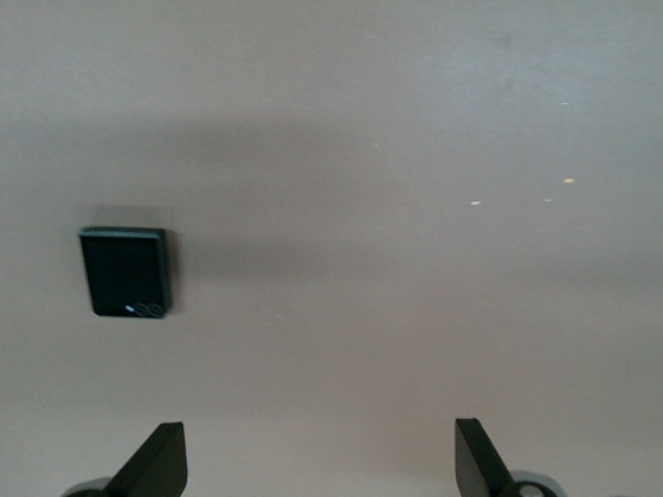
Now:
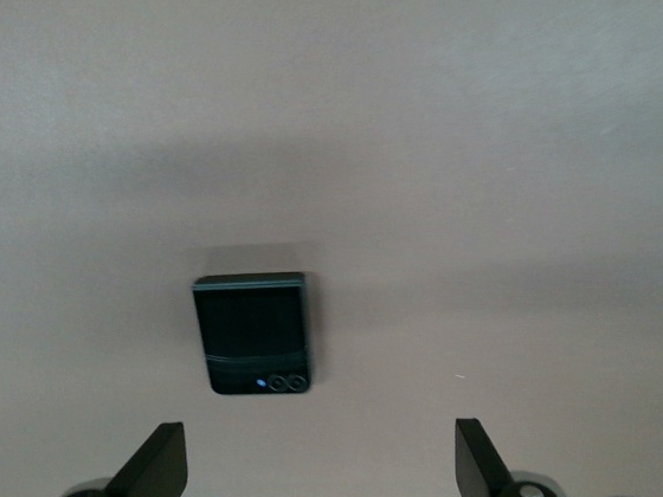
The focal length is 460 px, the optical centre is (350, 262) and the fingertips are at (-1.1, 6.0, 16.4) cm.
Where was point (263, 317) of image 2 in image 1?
[131, 259]
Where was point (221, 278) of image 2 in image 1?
[103, 229]
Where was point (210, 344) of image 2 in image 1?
[92, 278]
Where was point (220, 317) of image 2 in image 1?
[100, 258]
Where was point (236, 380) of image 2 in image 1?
[110, 305]
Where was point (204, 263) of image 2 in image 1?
[91, 216]
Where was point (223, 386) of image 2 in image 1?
[101, 309]
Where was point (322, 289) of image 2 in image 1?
[180, 243]
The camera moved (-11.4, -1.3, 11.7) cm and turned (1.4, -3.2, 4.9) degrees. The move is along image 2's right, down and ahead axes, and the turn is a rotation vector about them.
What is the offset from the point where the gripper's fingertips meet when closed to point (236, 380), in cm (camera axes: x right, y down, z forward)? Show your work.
Match in image 1: (110, 305)
Lens distortion: small
With the camera's turn undone = (110, 305) rotated by (-1.4, 3.2, -4.9) degrees = (146, 334)
Disparity in x = 146 - 236 = -90 px
Pixels from centre = 146 - 350 = -204 px
Depth = (focal length × move right - pixels from centre × move ahead) / disparity = (460 × (-11.4) - (-204) × 11.7) / (-90) = (-5244 - (-2386.8)) / (-90) = -2857.2 / (-90) = 31.7 cm
Right of the camera ≈ -8.0 cm
Down from the camera ≈ 8.2 cm
Offset = (right, down, depth) - fingertips = (-8.0, 8.2, 31.7) - (-1.1, 6.0, 16.4) = (-6.9, 2.2, 15.3) cm
Between the fingers? no
